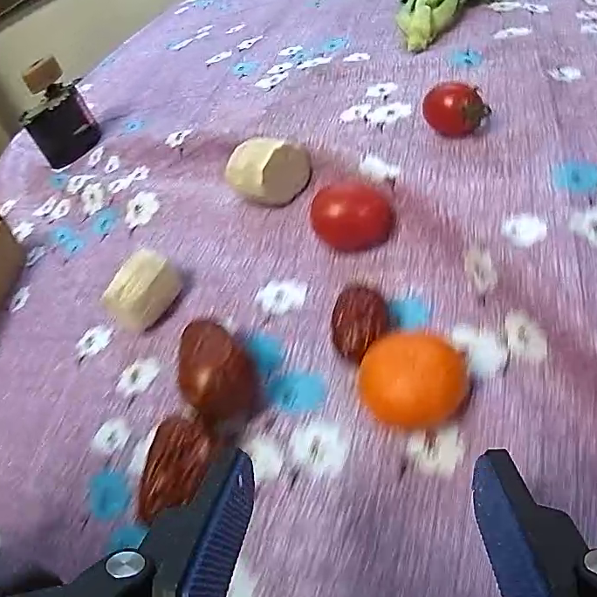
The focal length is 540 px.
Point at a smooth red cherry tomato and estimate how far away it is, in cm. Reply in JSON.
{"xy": [353, 219], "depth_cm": 21.8}
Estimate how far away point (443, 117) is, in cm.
25.2
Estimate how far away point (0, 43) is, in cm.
146.2
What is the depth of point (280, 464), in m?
0.18
